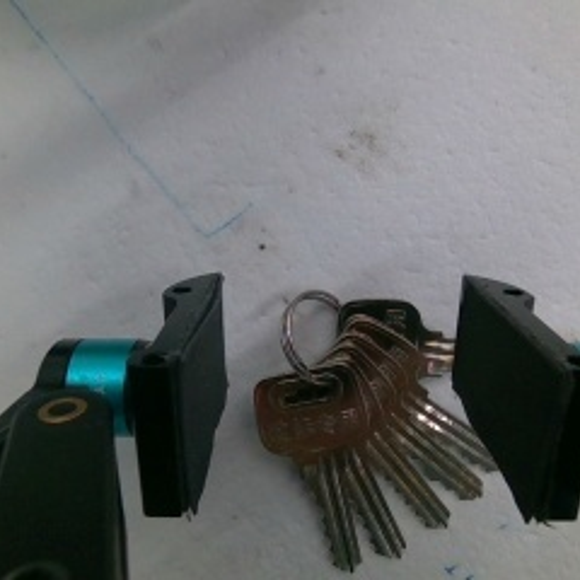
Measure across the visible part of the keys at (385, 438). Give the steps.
True span ≈ 6.3 cm
Endpoints: (299, 295), (437, 525)
Span in the image = √((437 - 299)² + (525 - 295)²) = 268 px
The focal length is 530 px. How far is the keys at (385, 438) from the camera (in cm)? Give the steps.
Depth = focal length · true span / span in the image = 530 · 6.3 / 268 = 12.5 cm
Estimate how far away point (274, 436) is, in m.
0.115
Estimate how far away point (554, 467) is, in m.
0.069
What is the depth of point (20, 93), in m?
0.116
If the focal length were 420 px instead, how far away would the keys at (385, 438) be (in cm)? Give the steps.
Depth = focal length · true span / span in the image = 420 · 6.3 / 268 = 9.9 cm
